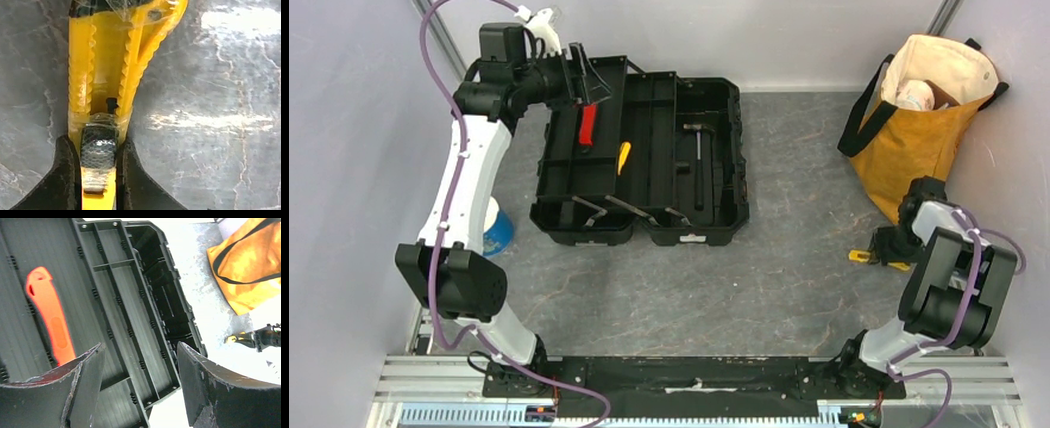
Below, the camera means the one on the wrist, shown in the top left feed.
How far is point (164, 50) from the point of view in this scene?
0.392 ft

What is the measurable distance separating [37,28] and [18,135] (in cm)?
5.7

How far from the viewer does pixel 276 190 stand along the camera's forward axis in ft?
0.55

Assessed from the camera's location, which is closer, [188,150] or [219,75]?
[219,75]

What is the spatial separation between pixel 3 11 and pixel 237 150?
10.6 cm

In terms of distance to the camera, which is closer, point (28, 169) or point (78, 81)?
point (78, 81)

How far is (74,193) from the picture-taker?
9.5cm

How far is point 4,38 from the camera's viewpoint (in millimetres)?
118

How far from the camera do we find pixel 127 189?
3.80 inches

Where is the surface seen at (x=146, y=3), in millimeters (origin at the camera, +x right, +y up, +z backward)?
(1, 28, -96)

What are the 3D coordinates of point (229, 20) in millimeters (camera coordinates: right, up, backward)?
(27, 26, -112)

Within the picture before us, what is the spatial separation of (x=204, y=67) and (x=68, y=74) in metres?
0.05

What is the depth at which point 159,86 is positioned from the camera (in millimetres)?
130

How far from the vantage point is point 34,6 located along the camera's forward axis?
0.11 m

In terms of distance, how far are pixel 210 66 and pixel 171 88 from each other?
0.65 inches

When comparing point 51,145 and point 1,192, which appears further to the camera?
point 1,192

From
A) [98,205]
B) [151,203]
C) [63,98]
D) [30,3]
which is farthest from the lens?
[98,205]

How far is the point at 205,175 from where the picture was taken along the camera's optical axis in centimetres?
16.2

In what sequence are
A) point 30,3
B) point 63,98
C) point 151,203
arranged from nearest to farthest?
point 151,203, point 30,3, point 63,98

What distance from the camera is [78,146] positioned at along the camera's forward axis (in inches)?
5.38

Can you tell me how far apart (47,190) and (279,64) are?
0.281 feet

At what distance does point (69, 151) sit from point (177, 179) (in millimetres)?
60

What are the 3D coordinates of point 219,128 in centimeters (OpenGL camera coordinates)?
(3.1, -0.9, -14.2)
